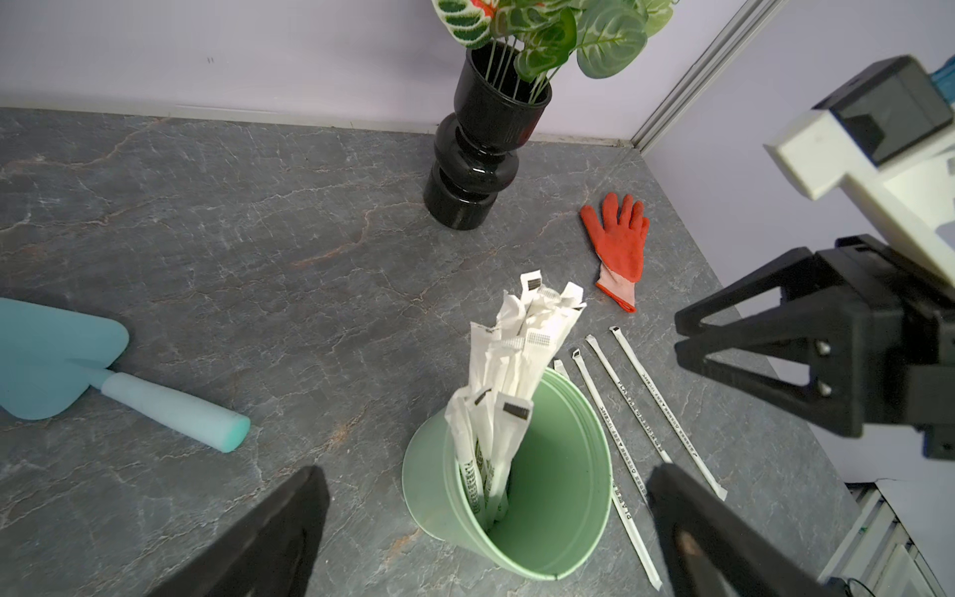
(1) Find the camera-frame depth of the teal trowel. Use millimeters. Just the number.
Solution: 250
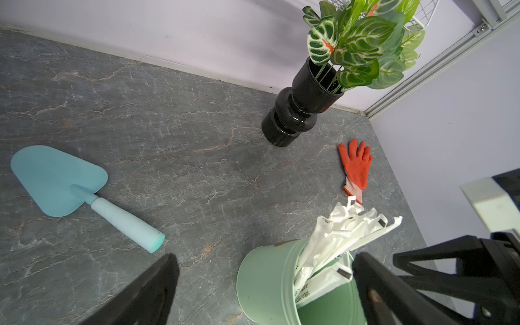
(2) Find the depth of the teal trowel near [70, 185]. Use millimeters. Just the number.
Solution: 245
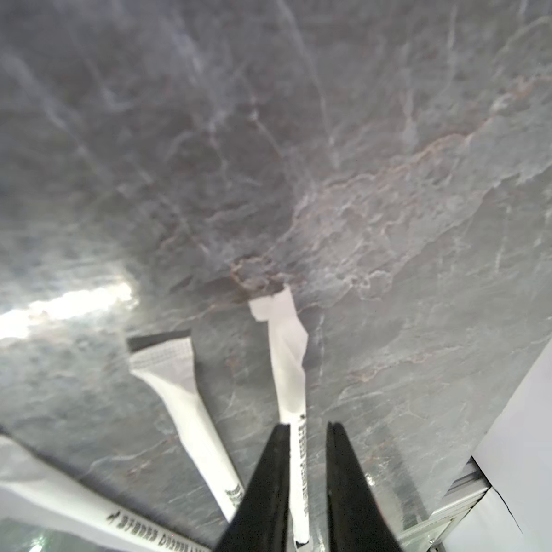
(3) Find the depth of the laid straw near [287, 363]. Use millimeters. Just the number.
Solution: 91
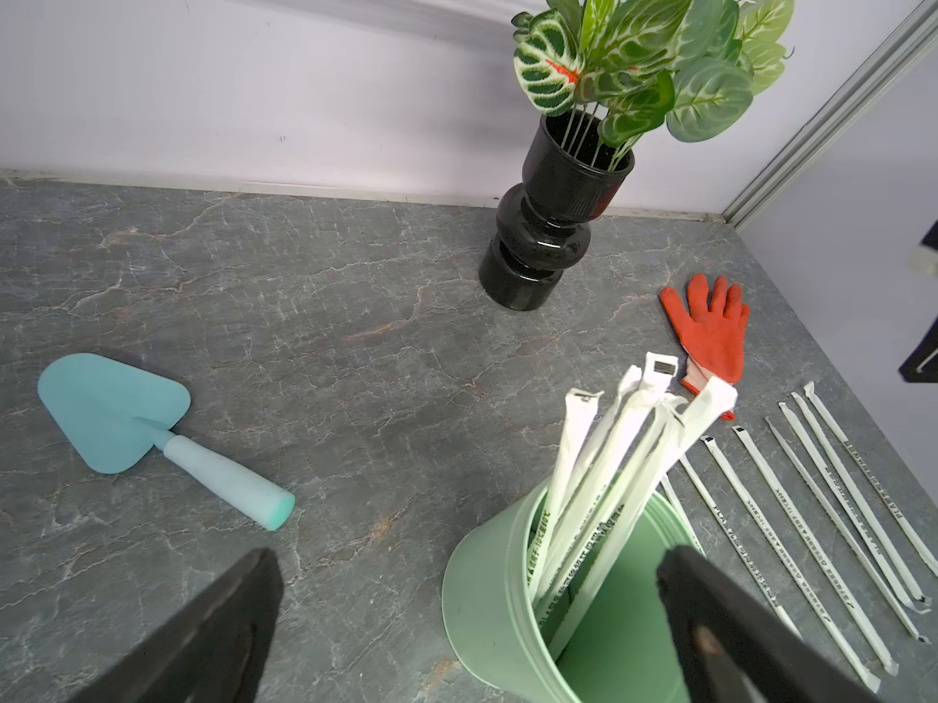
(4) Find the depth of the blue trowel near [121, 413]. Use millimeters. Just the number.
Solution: 296
